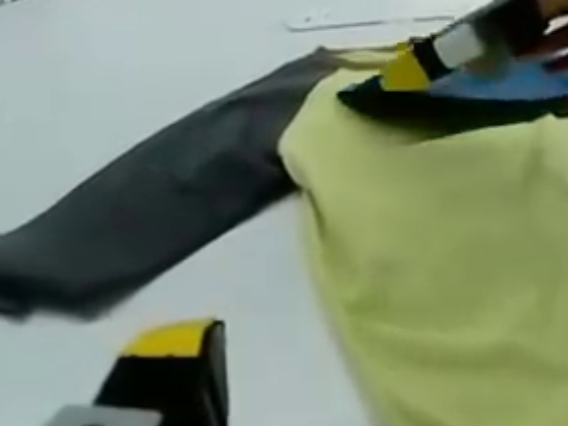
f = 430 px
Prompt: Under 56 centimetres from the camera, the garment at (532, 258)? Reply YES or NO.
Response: YES

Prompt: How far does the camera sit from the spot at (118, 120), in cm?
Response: ~38.1 centimetres

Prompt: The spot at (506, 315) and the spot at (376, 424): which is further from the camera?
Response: The spot at (506, 315)

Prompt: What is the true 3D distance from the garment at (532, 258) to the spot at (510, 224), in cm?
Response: ~3.1 centimetres

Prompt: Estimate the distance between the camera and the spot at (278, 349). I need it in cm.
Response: ~20.7 centimetres

